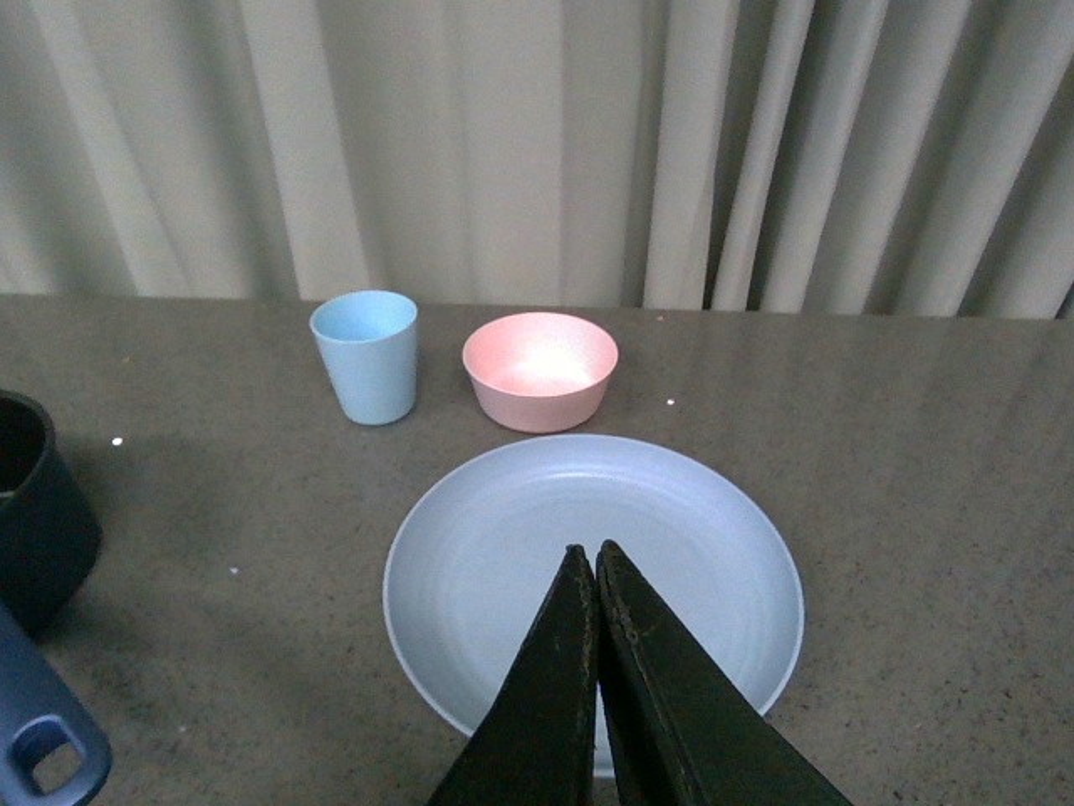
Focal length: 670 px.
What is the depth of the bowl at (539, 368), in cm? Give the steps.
Actual size ~ 11.3 cm
Edges: (469, 372), (611, 372)
Apparent size = 611 - 469 = 142 px
Distance = focal length * actual size / apparent size = 670 * 11.3 / 142 = 53.3 cm
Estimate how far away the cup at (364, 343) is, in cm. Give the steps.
Actual size ~ 10.3 cm
Edges: (364, 291), (364, 423)
Apparent size = 423 - 291 = 132 px
Distance = focal length * actual size / apparent size = 670 * 10.3 / 132 = 52.3 cm
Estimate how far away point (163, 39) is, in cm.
55.4
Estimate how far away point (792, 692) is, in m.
0.34
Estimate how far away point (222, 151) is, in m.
0.63
